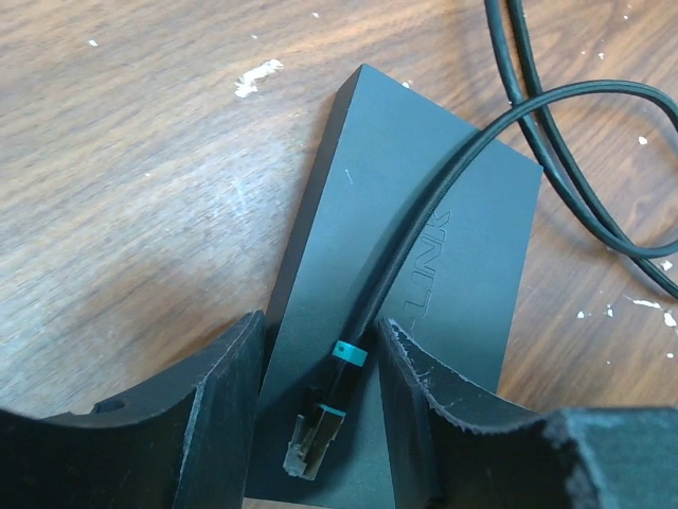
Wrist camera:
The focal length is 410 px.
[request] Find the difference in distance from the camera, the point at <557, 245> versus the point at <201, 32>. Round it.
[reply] 7 centimeters.
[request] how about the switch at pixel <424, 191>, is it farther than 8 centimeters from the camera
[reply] Yes.
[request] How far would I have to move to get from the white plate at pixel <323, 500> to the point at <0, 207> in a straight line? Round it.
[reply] No white plate in this image.
